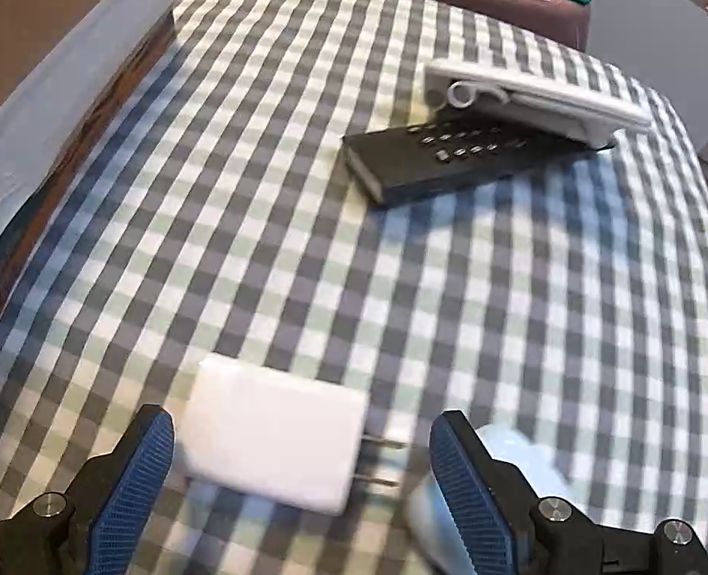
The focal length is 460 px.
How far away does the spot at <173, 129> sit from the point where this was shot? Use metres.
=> 0.209
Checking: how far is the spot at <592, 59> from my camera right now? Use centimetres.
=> 29.5
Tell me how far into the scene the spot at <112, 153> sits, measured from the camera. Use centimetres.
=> 19.8
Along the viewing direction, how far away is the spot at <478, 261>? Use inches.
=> 7.6
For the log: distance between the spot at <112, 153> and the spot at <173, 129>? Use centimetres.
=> 3.3
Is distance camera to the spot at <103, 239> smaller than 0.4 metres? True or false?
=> True.
